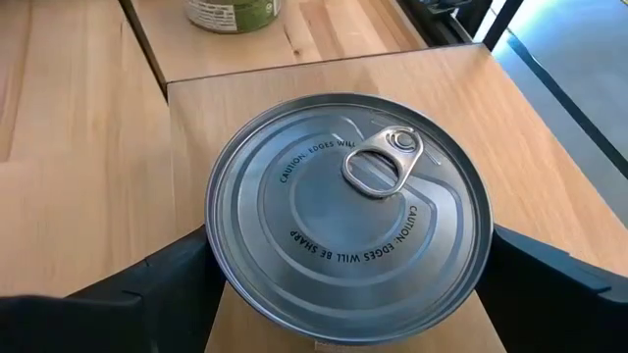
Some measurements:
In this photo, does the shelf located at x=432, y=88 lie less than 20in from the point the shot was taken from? Yes.
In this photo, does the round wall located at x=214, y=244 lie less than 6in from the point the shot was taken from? Yes.
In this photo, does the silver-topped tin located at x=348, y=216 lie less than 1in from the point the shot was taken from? No.
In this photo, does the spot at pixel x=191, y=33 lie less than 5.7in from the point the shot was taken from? No.
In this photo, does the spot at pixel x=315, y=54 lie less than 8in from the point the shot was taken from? No.
